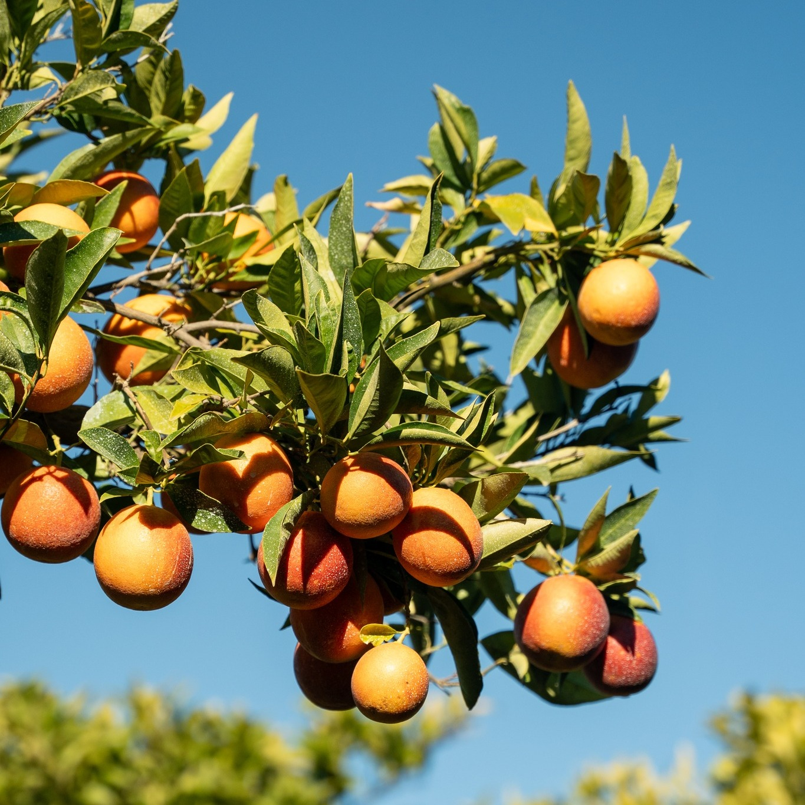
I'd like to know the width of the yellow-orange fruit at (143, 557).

Approximately 66 mm.

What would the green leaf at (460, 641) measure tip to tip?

Approximately 86 mm.

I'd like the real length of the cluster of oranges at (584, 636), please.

Approximately 119 mm.

